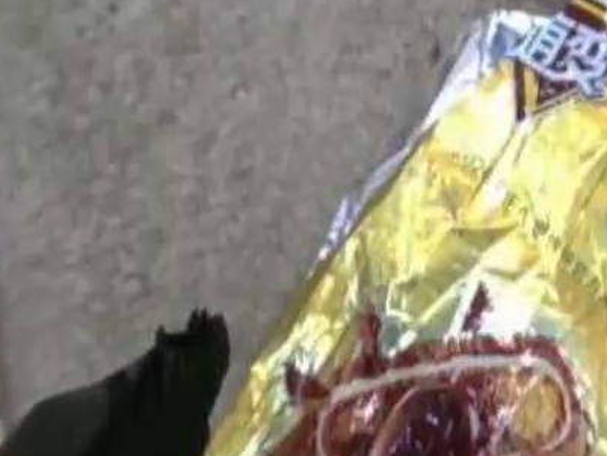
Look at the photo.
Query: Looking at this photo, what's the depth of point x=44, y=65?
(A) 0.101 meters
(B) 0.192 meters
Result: (B) 0.192 meters
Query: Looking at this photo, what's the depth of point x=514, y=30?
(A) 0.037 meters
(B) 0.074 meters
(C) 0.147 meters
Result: (C) 0.147 meters
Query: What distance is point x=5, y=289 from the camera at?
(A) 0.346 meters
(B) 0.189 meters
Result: (B) 0.189 meters
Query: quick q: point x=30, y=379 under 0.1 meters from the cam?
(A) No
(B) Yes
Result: (A) No
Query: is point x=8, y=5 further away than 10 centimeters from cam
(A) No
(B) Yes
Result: (B) Yes
